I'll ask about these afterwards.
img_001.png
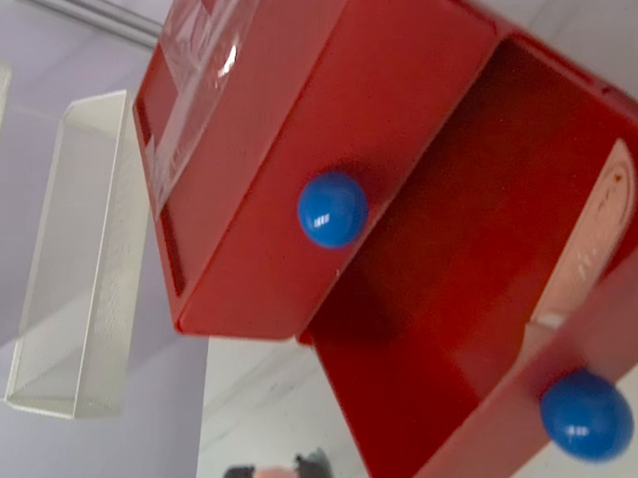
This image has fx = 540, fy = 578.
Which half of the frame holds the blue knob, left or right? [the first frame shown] right
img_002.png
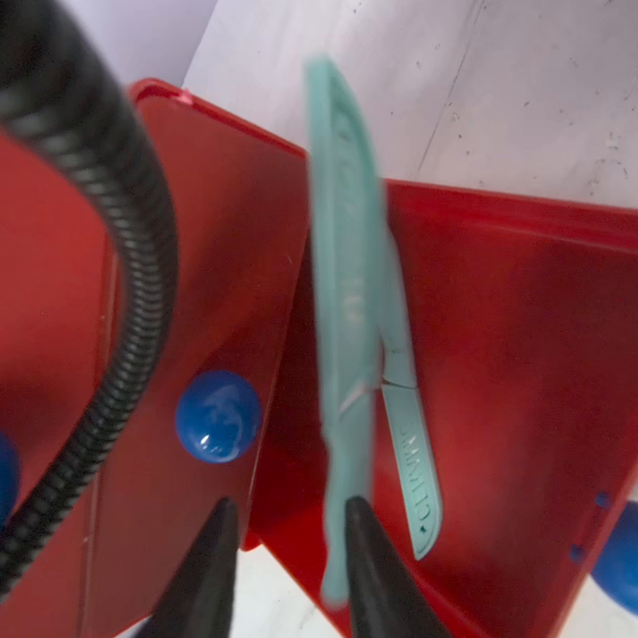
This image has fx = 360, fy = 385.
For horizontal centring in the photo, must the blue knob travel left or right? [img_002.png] right
